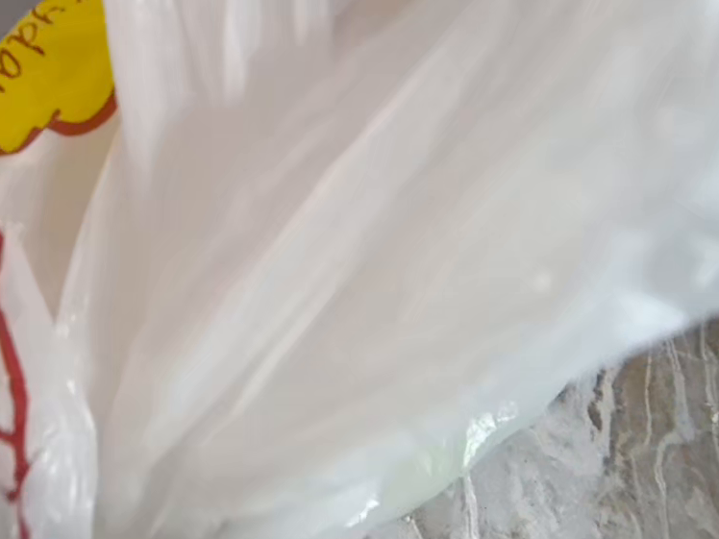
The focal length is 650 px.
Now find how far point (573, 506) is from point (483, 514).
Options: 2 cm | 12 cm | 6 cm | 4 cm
4 cm
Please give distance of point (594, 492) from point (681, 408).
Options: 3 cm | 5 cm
5 cm
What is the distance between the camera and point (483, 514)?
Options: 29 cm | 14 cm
29 cm
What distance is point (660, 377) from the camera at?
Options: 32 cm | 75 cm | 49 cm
32 cm
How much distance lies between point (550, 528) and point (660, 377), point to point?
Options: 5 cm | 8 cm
8 cm
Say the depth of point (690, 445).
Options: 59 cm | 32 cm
32 cm
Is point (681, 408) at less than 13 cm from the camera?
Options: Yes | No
No
